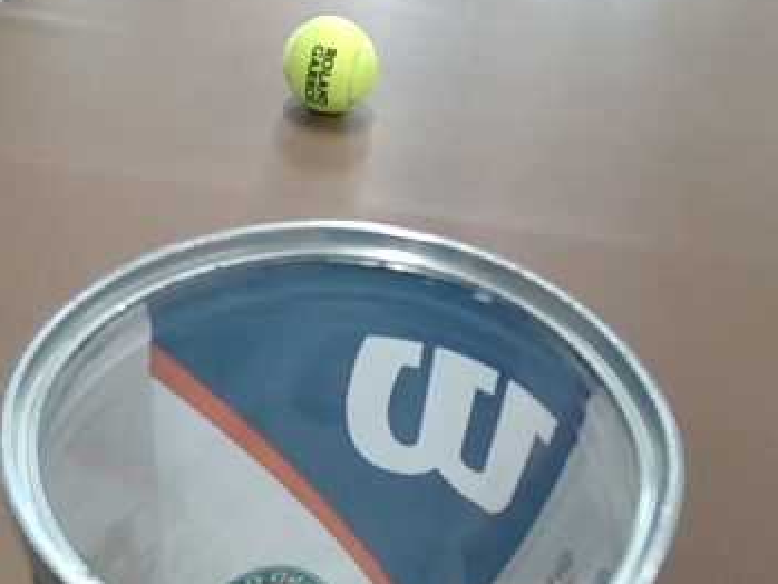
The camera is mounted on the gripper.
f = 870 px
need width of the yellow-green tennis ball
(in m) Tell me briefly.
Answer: 0.066 m wide.
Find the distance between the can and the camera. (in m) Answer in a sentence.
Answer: It's roughly 0.152 m from the lens.
